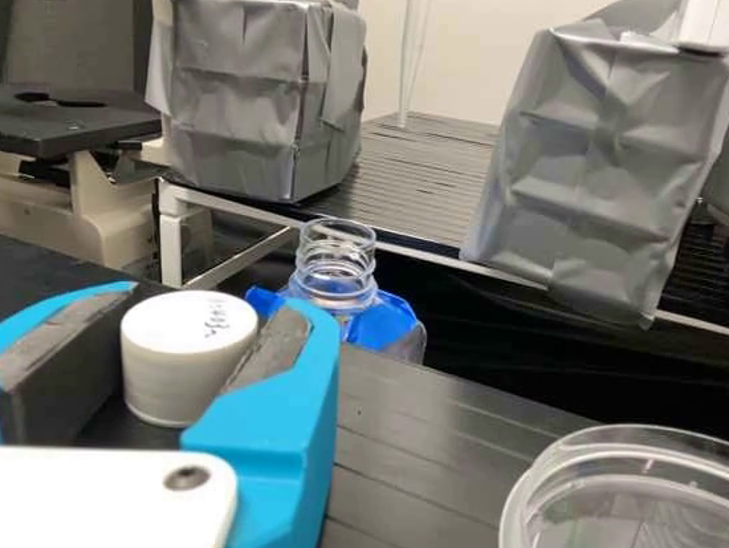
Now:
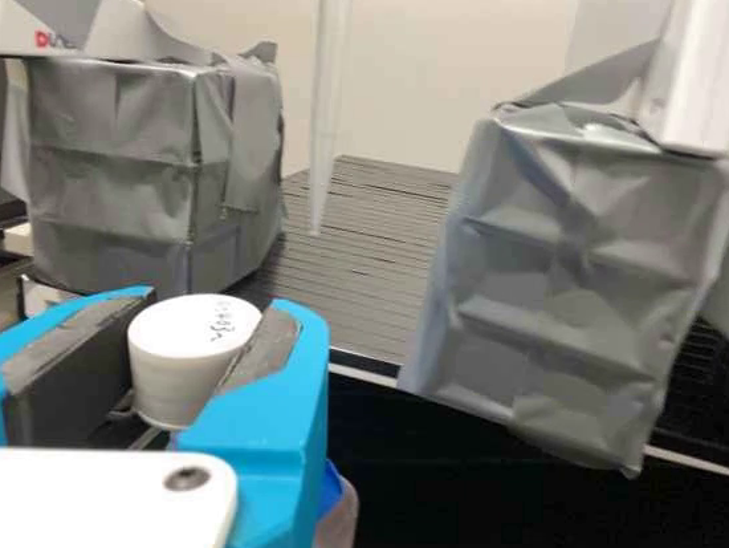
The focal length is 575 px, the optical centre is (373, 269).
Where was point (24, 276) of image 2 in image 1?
[160, 178]
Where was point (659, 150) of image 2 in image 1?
[677, 50]
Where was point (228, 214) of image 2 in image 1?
[324, 127]
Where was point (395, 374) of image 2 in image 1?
[457, 255]
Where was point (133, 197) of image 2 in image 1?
[252, 108]
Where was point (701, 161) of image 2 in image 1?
[710, 57]
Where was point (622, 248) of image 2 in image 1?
[645, 132]
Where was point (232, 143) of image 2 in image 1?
[329, 68]
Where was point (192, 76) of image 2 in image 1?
[305, 7]
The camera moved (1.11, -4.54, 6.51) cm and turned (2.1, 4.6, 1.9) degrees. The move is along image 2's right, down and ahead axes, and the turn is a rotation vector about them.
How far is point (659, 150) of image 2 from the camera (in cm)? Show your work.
Match in image 1: (677, 50)
Lens distortion: small
With the camera's turn undone = (677, 50) rotated by (-2.1, -4.6, -1.9) degrees = (610, 73)
Parallax in y = 73 - 150 = -77 px
Pixels from centre = 73 - 269 = -196 px
Depth = (focal length · move down - pixels from centre · move ahead) / parallax = (575 · (-4.54) - (-196) · 6.51) / (-77) = (-2610.5 - (-1275.96)) / (-77) = -1334.54 / (-77) = 17.3 cm
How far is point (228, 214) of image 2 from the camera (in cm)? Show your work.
Match in image 1: (324, 127)
Lens distortion: small
With the camera's turn undone = (324, 127) rotated by (-2.1, -4.6, -1.9) degrees = (273, 150)
Parallax in y = 150 - 214 = -64 px
Pixels from centre = 150 - 269 = -119 px
Depth = (focal length · move down - pixels from centre · move ahead) / parallax = (575 · (-4.54) - (-119) · 6.51) / (-64) = (-2610.5 - (-774.69)) / (-64) = -1835.81 / (-64) = 28.7 cm
